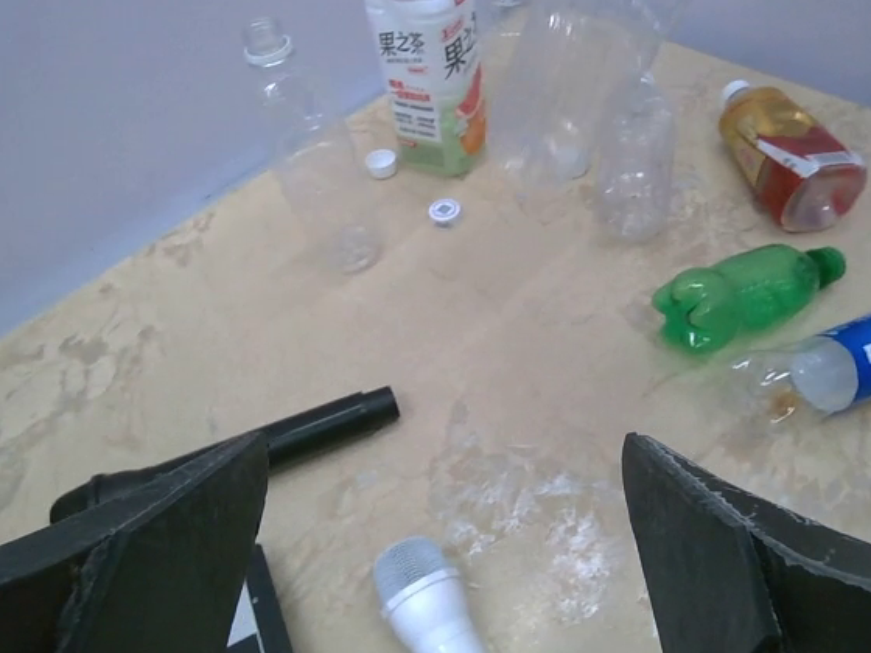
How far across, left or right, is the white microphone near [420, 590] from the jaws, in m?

Approximately 0.022 meters left.

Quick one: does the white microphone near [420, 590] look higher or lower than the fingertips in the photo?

The white microphone near [420, 590] is lower in the photo.

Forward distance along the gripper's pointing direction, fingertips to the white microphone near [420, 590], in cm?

The white microphone near [420, 590] is 4.1 centimeters ahead.

